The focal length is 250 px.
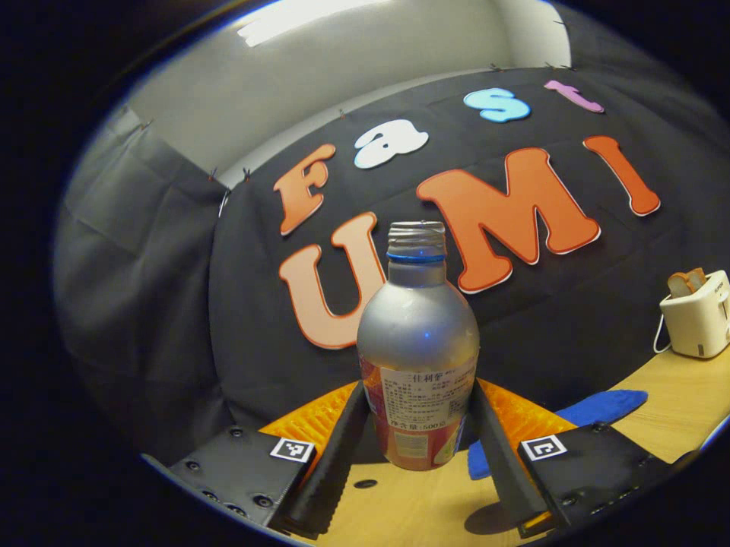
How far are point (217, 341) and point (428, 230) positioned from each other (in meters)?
0.866

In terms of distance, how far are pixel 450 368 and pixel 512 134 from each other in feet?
2.437

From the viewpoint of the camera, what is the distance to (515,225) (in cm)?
42.4

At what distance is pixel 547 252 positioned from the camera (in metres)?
0.385

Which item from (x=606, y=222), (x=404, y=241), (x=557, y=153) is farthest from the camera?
(x=557, y=153)

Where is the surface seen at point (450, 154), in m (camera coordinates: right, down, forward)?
(0.211, -0.365, 0.548)

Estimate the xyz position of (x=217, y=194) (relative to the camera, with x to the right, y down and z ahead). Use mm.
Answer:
(-771, -444, 1015)

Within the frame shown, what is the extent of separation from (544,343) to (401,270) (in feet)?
1.384

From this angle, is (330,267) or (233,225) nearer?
(330,267)

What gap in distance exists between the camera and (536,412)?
0.259 ft

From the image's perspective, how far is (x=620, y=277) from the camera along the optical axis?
0.967 feet

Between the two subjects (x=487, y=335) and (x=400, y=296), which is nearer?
(x=400, y=296)

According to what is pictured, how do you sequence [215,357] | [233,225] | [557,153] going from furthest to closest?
1. [233,225]
2. [215,357]
3. [557,153]

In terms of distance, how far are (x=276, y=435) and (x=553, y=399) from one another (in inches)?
19.64

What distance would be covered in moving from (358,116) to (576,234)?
3.052ft

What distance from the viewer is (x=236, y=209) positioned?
0.920 metres

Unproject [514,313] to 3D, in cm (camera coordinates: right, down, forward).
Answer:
(27.5, 8.5, 38.5)

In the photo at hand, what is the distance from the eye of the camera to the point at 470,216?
0.473 m

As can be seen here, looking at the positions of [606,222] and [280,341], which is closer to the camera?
[606,222]

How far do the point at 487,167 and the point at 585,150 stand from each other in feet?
1.117

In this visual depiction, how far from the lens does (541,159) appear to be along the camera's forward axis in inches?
17.24

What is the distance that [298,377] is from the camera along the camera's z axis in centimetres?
52.8

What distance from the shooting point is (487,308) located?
40.9cm
